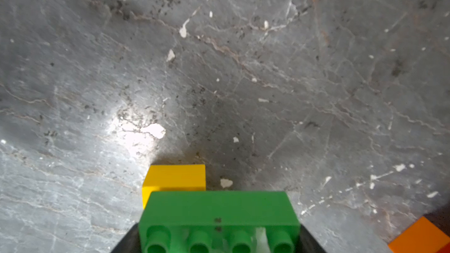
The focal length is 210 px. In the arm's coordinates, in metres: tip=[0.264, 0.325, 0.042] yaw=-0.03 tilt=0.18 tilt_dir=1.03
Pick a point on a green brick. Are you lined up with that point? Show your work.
Green brick: at (218, 211)
Spot straight below the gripper: (223, 234)
Offset right in the picture ≈ -0.001 m
Offset up in the picture ≈ 0.009 m
Picture right, in the arm's axes = (cos(yaw), sin(yaw)) = (cos(-0.03), sin(-0.03)) = (1.000, -0.030)
Picture up, in the arm's axes = (-sin(yaw), cos(yaw)) = (0.030, 1.000)
Move = offset right × picture right + offset up × picture up = -0.001 × (1.000, -0.030) + 0.009 × (0.030, 1.000) = (-0.001, 0.009) m
Goal = tip + move = (0.264, 0.325) + (-0.001, 0.009) = (0.263, 0.334) m
Length of the move = √((-0.001)² + 0.009²) = 0.009 m
Lined up (within 0.02 m)? 0.009 < 0.02, so yes
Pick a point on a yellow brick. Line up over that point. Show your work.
Yellow brick: at (175, 177)
Spot straight below the gripper: (223, 234)
Offset right in the picture ≈ -0.023 m
Offset up in the picture ≈ 0.011 m
Picture right, in the arm's axes = (cos(yaw), sin(yaw)) = (cos(-0.03), sin(-0.03)) = (1.000, -0.030)
Picture up, in the arm's axes = (-sin(yaw), cos(yaw)) = (0.030, 1.000)
Move = offset right × picture right + offset up × picture up = -0.023 × (1.000, -0.030) + 0.011 × (0.030, 1.000) = (-0.023, 0.012) m
Goal = tip + move = (0.264, 0.325) + (-0.023, 0.012) = (0.241, 0.337) m
Length of the move = √((-0.023)² + 0.012²) = 0.026 m
Lined up before moving (within 0.02 m)? 0.026 ≥ 0.02, so no
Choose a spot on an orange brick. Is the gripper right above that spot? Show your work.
Orange brick: at (418, 242)
Spot straight below the gripper: (223, 234)
Offset right in the picture ≈ 0.138 m
Offset up in the picture ≈ -0.045 m
Picture right, in the arm's axes = (cos(yaw), sin(yaw)) = (cos(-0.03), sin(-0.03)) = (1.000, -0.030)
Picture up, in the arm's axes = (-sin(yaw), cos(yaw)) = (0.030, 1.000)
Move = offset right × picture right + offset up × picture up = 0.138 × (1.000, -0.030) + (-0.045) × (0.030, 1.000) = (0.137, -0.049) m
Goal = tip + move = (0.264, 0.325) + (0.137, -0.049) = (0.401, 0.276) m
Length of the move = √(0.137² + (-0.049)²) = 0.145 m
Lined up (within 0.02 m)? 0.145 ≥ 0.02, so no
